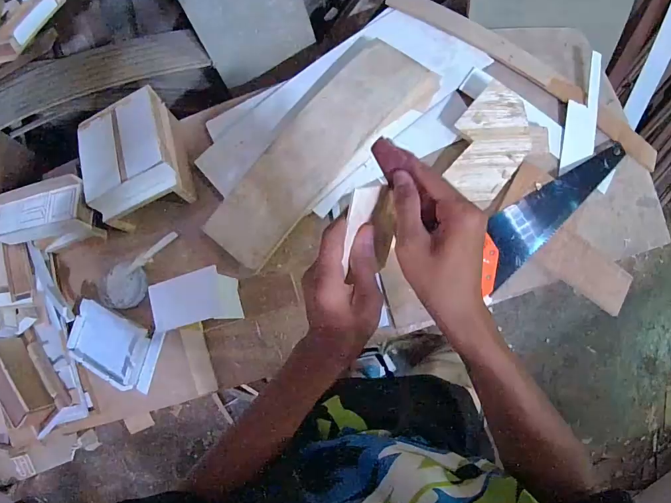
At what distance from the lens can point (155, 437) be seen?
4.280 feet

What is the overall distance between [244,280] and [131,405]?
1.049 feet

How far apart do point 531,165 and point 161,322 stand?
2.169ft

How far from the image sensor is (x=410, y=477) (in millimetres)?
291

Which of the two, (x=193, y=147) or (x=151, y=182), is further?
(x=193, y=147)

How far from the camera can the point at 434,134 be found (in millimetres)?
683

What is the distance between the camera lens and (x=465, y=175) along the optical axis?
65.6 centimetres

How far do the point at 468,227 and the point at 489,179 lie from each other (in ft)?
1.36

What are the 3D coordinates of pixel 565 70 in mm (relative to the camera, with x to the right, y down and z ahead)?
(463, -391, 689)

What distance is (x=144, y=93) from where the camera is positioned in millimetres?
597

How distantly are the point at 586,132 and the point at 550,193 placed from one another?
0.544ft

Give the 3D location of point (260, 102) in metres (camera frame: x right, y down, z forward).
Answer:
(-0.139, -0.275, 0.708)

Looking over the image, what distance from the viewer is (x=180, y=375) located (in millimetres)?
641

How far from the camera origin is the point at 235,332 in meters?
0.67

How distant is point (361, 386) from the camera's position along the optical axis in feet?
1.70

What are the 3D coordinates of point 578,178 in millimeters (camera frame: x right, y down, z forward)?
(453, -151, 666)

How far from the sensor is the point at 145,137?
1.928ft

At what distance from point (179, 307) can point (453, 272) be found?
1.317ft

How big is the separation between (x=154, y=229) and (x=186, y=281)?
0.20m
